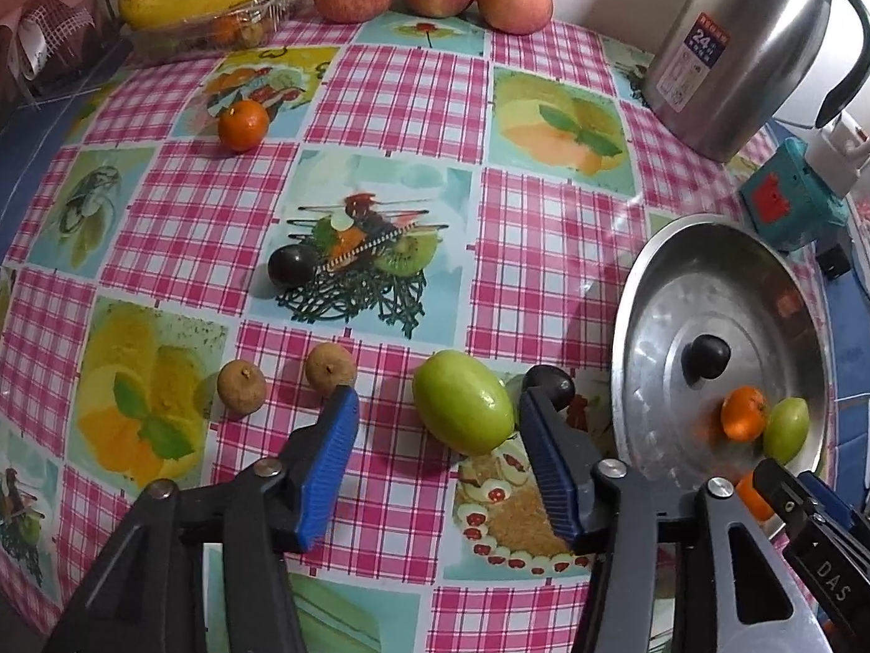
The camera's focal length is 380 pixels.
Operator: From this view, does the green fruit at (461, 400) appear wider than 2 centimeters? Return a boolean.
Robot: True
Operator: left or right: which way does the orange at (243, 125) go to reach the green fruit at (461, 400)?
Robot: Right.
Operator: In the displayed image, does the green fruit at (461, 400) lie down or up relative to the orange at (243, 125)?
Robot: Down.
